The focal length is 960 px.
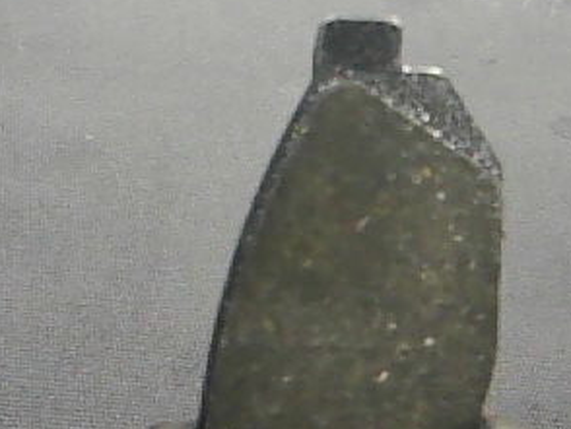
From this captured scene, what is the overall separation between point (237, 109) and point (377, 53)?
1.469 feet

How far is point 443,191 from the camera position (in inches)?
4.50

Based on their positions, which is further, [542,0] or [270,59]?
[542,0]

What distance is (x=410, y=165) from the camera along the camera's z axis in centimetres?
11.4

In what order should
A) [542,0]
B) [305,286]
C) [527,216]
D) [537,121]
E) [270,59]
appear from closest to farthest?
[305,286]
[527,216]
[537,121]
[270,59]
[542,0]

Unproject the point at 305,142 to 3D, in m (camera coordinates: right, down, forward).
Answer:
(0.002, -0.008, 0.113)

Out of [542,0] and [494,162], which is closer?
[494,162]

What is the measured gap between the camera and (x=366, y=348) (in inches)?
4.54

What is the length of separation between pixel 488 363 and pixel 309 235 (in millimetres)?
27

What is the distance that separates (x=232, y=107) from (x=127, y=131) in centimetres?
6.3

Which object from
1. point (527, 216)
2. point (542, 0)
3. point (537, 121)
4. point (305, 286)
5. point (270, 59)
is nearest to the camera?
point (305, 286)

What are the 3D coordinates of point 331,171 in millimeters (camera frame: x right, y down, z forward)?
(5, -5, 114)

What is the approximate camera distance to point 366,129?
0.373 feet

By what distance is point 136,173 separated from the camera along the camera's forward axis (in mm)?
514

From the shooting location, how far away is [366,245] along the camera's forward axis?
11.4 cm

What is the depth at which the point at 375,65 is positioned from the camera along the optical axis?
0.119m

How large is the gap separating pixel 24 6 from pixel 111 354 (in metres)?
0.336

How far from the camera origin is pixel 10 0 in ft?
2.201

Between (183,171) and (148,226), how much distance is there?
48 mm

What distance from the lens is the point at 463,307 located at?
115mm

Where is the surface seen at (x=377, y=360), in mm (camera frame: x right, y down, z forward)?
(11, 18, 115)

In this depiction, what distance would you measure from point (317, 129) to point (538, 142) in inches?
17.55
